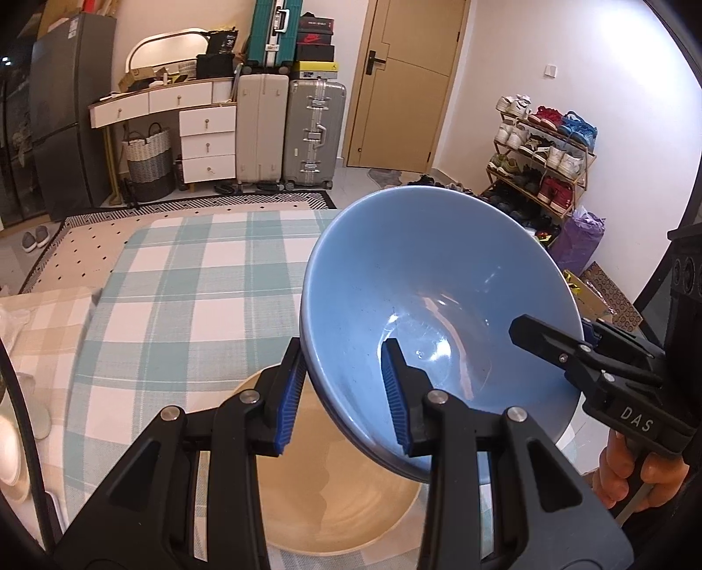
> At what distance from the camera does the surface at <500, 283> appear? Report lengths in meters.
The depth is 0.20 meters.
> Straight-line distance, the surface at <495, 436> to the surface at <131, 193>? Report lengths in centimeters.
~245 centimeters
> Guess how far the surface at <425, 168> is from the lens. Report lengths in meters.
The depth is 3.00 meters.
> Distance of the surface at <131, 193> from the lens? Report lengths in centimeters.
About 162 centimeters.
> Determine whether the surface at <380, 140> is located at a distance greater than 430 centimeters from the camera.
No
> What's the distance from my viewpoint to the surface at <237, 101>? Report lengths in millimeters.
1484 millimeters, roughly.
